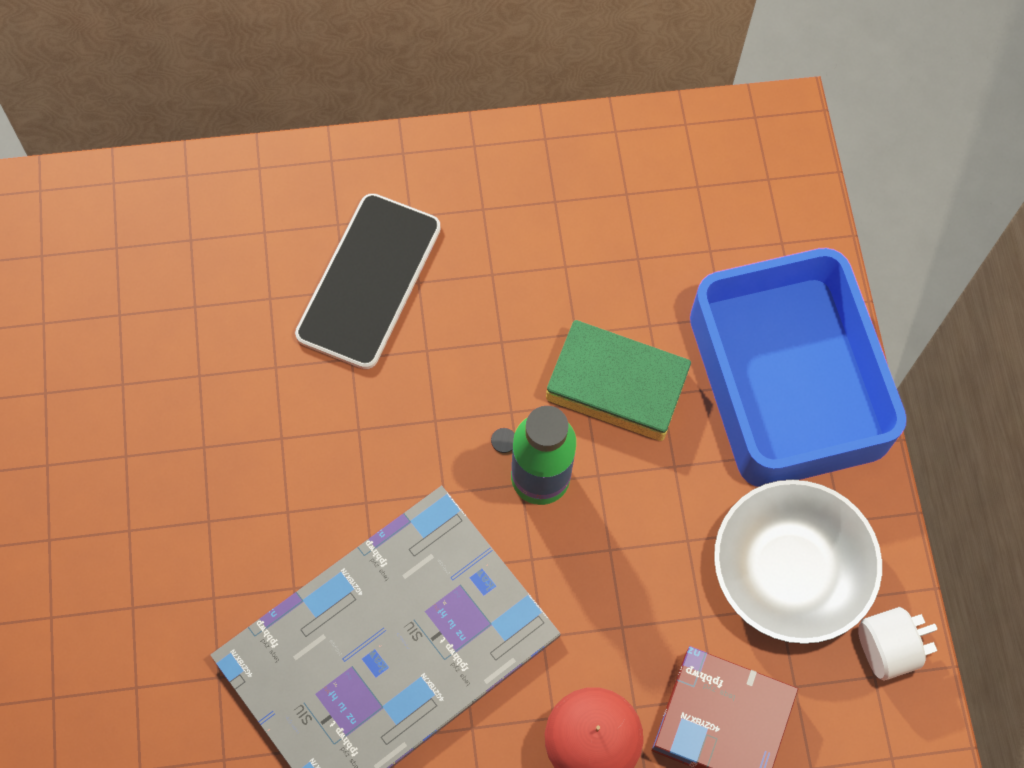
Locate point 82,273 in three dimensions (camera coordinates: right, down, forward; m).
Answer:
(-0.344, -0.089, 1.282)

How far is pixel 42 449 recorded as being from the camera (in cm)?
122.7

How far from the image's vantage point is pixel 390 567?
1.19 metres

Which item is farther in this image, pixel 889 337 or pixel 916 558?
pixel 889 337

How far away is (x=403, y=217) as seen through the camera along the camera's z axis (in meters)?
1.30

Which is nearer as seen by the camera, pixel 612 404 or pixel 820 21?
pixel 612 404

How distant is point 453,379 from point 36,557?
1.123 feet

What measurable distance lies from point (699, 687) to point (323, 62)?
2.548ft

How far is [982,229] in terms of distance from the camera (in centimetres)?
234.3

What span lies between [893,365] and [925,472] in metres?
0.22

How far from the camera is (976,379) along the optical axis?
1874mm

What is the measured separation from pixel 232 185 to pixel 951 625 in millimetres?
1192

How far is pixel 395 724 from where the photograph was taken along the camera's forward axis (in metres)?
1.15

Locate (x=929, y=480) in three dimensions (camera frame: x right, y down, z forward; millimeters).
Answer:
(545, 126, 2086)

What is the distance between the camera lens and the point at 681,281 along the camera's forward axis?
1.29 m

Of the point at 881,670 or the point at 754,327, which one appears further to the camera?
the point at 754,327

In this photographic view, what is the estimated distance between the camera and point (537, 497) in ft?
3.95
